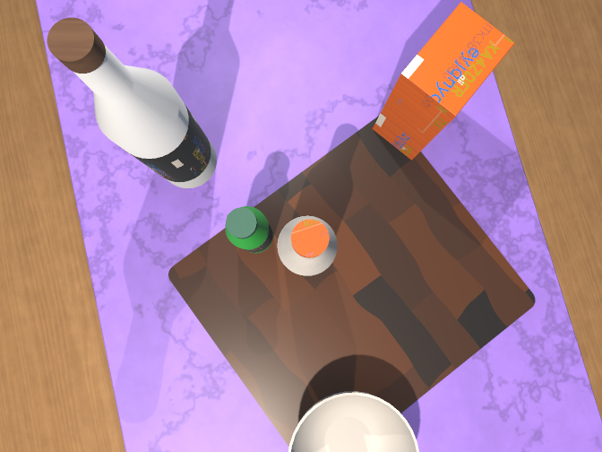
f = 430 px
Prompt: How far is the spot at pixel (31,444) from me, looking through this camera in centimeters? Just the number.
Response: 143.1

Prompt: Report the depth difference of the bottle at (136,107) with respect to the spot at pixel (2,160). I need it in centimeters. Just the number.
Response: -118.1

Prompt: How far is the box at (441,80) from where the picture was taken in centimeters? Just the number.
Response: 41.9

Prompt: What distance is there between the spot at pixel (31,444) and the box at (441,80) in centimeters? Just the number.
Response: 168.3

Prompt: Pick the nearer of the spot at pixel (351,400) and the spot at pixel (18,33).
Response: spot at pixel (351,400)

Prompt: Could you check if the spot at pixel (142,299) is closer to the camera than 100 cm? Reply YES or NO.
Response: YES

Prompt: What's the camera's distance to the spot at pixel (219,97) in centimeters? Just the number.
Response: 58.8

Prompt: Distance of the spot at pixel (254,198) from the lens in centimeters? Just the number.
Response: 57.3

